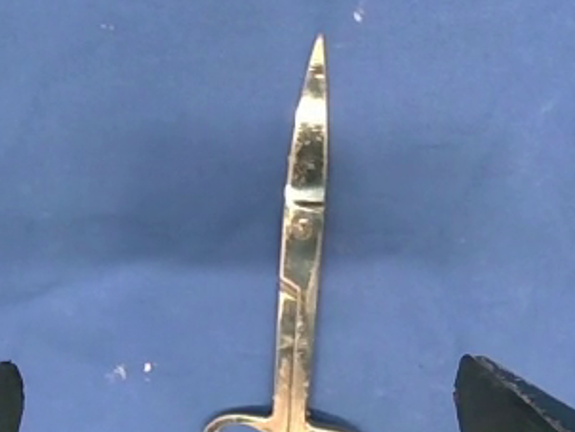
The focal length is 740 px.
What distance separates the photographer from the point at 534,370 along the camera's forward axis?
209mm

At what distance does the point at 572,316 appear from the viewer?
0.20 meters

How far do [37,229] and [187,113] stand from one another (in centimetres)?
5.3

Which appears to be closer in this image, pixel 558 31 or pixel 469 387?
pixel 469 387

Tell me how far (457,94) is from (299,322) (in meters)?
0.07

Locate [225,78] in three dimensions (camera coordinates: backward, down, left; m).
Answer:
(-0.182, -0.033, 0.015)

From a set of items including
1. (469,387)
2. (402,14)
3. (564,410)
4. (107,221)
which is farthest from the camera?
(107,221)

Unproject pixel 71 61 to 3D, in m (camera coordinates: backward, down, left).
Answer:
(-0.181, -0.037, 0.053)

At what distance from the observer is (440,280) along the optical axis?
200mm

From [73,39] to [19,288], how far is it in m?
0.07

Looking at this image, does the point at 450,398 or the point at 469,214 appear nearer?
the point at 469,214

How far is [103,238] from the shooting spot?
7.82 inches

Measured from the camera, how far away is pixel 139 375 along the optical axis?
214mm

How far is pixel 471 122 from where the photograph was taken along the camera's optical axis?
18.4 cm

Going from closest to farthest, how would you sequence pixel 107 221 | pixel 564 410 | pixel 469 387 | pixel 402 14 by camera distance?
pixel 564 410 → pixel 469 387 → pixel 402 14 → pixel 107 221

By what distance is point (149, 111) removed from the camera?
7.31 inches

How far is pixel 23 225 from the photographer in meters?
0.20

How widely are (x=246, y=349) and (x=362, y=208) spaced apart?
53 mm

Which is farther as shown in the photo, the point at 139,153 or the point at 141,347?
the point at 141,347

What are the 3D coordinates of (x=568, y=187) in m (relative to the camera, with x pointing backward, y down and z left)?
(-0.189, -0.007, -0.071)

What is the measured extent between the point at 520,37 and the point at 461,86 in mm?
17

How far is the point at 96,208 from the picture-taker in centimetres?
19.6
